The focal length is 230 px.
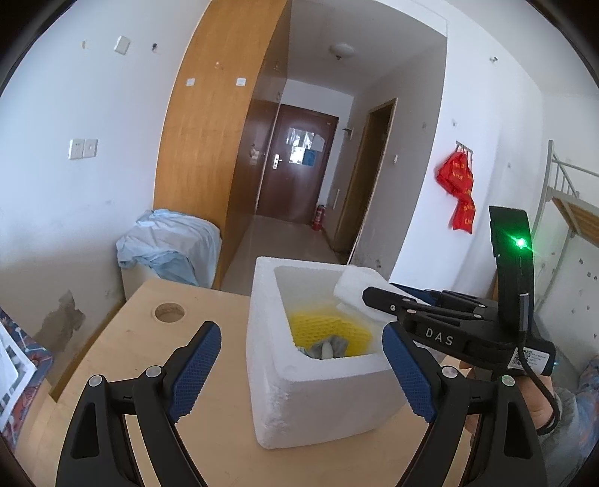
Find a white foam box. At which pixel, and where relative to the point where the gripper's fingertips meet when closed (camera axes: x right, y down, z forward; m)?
[318, 378], offset (0.012, 0.043, 0.007)

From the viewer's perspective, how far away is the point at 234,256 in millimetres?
2333

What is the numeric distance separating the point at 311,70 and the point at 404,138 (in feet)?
6.750

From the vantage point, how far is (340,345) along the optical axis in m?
0.266

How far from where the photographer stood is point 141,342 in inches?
11.11

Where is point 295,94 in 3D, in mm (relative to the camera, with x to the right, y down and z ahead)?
(-85, -2803, 3162)

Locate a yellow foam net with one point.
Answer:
(318, 328)

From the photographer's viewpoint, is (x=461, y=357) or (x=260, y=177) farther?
(x=260, y=177)

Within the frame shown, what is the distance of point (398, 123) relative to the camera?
5.762ft

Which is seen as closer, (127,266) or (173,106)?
(127,266)

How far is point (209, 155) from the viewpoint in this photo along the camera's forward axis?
1.312 m

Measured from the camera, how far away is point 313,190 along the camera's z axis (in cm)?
390.1

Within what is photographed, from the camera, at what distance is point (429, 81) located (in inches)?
48.25

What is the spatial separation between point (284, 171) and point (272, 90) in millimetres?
1827

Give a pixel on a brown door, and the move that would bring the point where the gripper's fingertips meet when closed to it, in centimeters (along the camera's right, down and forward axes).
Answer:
[296, 169], offset (-7.9, -159.5, 359.2)

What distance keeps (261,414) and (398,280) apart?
5.624 feet

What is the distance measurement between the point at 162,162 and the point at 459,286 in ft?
8.727

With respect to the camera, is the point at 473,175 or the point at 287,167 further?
the point at 287,167

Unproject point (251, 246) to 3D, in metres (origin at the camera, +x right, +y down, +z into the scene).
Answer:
(-0.580, -0.170, 2.677)

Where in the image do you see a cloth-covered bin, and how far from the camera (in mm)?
(172, 247), 1071 mm

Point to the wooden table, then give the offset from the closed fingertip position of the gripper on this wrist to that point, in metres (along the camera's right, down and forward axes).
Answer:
(131, 360), offset (-0.246, 0.110, 0.115)

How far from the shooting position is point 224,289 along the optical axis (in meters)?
1.763
